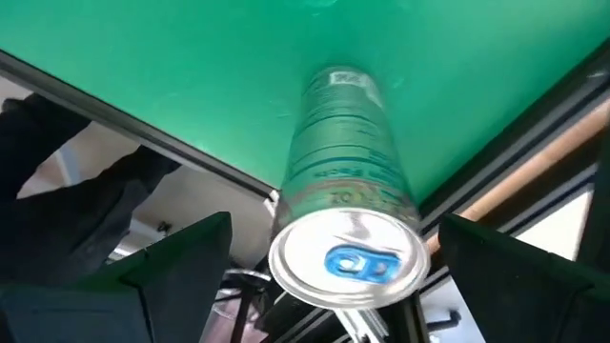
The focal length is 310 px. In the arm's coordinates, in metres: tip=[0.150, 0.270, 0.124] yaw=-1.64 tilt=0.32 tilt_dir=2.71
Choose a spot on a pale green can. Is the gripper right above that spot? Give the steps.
Pale green can: pixel (348, 171)
Going straight down, the gripper lands at: (336, 225)
Offset right in the picture ≈ 0.003 m
Offset up in the picture ≈ 0.021 m
Picture right, in the arm's axes = (cos(yaw), sin(yaw)) = (cos(-1.64), sin(-1.64)) = (-0.069, -0.998)
Picture up, in the arm's axes = (-sin(yaw), cos(yaw)) = (0.998, -0.069)
Move = offset right · picture right + offset up · picture up = 0.003 · (-0.069, -0.998) + 0.021 · (0.998, -0.069) = (0.021, -0.004) m
Goal = tip + move = (0.150, 0.270) + (0.021, -0.004) = (0.171, 0.266) m
Length of the move = √(0.021² + (-0.004)²) = 0.021 m
Lined up (within 0.02 m)? 0.021 ≥ 0.02, so no
